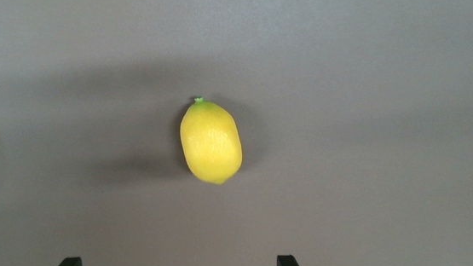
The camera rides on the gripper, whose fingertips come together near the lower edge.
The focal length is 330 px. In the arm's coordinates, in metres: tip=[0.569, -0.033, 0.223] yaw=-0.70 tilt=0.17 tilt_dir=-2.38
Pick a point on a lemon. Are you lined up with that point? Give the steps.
Lemon: at (209, 132)
Where the gripper would land: (192, 153)
Gap right in the picture ≈ 0.017 m
Gap up in the picture ≈ 0.021 m
Picture right, in the arm's axes = (cos(yaw), sin(yaw)) = (cos(-0.70), sin(-0.70)) = (0.765, -0.644)
Picture up, in the arm's axes = (-sin(yaw), cos(yaw)) = (0.644, 0.765)
Move = gap right · picture right + gap up · picture up = 0.017 · (0.765, -0.644) + 0.021 · (0.644, 0.765) = (0.027, 0.005) m
Goal = tip + move = (0.569, -0.033) + (0.027, 0.005) = (0.596, -0.028) m
Length of the move = √(0.027² + 0.005²) = 0.027 m
Lined up (within 0.02 m)? 0.027 ≥ 0.02, so no
